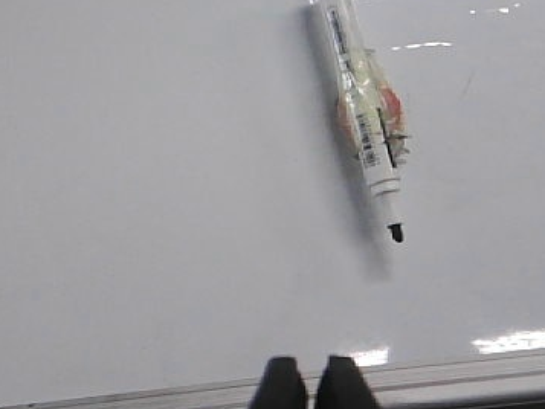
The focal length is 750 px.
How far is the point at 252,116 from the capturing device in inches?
13.59

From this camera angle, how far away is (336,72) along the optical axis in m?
0.33

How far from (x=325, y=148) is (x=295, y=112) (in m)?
0.02

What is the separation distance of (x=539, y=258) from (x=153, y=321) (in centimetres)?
17.0

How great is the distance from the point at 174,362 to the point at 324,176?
0.339ft

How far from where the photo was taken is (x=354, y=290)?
1.063 ft

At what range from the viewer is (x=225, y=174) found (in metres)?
0.34

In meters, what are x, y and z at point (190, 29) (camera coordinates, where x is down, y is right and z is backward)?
(-0.082, -0.039, -0.357)

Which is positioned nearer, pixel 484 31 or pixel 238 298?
pixel 238 298

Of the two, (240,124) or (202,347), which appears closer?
(202,347)

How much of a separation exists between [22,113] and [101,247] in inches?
2.87

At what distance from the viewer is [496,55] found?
35.3cm

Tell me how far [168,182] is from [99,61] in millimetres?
67

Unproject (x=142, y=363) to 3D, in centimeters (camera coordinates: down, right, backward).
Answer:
(6.6, -5.4, -31.6)

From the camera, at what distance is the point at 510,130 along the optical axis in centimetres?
34.4

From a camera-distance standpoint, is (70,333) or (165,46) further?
(165,46)

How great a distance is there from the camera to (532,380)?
313 millimetres

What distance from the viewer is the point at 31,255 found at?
0.33m

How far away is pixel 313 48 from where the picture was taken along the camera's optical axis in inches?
13.96

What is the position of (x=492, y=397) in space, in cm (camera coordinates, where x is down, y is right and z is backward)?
(8.0, 9.1, -31.0)

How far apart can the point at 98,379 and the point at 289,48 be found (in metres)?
0.17
